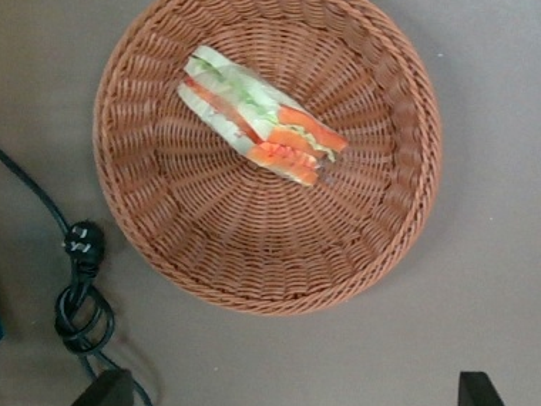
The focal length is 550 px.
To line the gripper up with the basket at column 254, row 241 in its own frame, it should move 6.9 cm to the left and 4.5 cm down.
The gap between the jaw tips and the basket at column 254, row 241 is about 37.0 cm.
